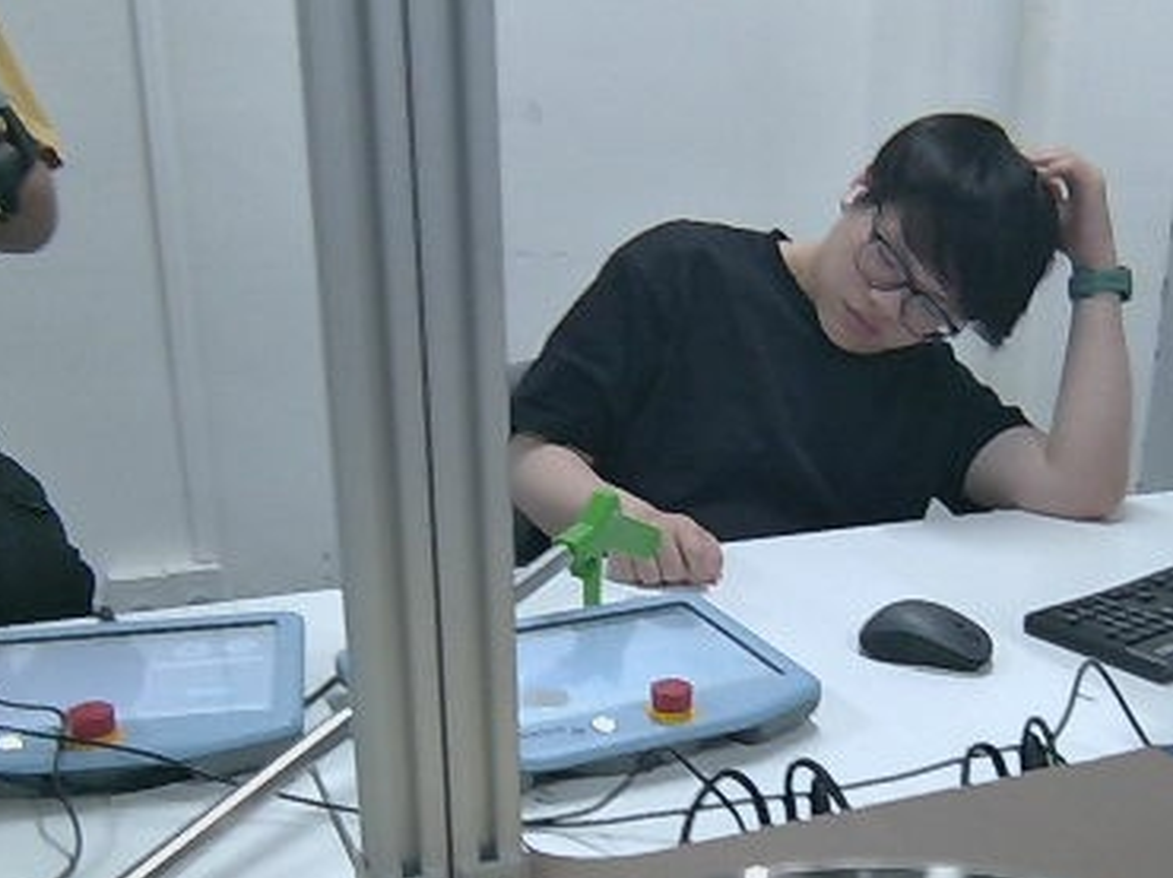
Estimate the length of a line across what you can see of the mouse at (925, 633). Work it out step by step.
Real size ~ 10.0 cm
Edges: (864, 626), (990, 641)
Size in the image = sqrt((990 - 864)**2 + (641 - 626)**2) = 127 px
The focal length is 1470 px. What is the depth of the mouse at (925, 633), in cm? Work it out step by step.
Distance = focal length * real size / size in the image = 1470 * 10.0 / 127 = 115.7 cm
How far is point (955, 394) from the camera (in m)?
1.619
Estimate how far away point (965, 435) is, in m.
1.623
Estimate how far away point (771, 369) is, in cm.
153.6
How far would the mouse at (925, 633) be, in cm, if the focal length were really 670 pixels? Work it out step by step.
Distance = focal length * real size / size in the image = 670 * 10.0 / 127 = 52.8 cm
